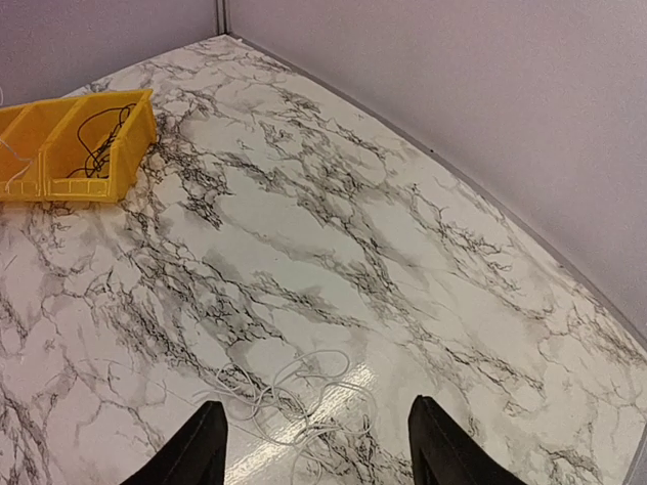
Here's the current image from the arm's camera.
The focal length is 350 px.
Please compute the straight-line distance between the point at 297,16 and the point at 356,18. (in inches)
roughly 6.3in

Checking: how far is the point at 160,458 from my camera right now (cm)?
roughly 6.1cm

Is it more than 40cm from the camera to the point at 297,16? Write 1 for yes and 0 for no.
1

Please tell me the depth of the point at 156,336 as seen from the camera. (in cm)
roughly 31.0cm

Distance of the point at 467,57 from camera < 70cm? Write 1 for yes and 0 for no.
1

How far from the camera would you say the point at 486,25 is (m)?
roughly 0.353m

